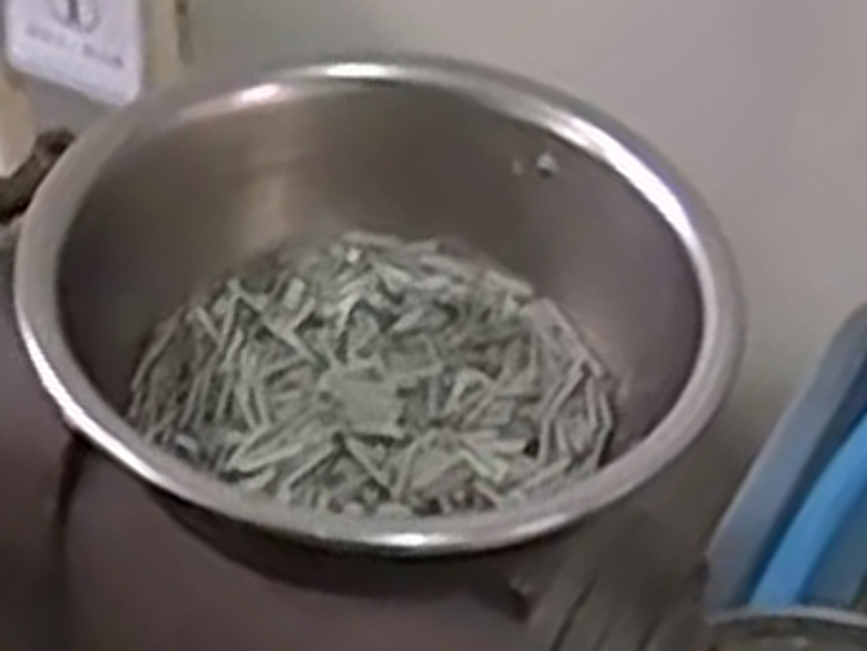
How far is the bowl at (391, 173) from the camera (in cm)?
51.3
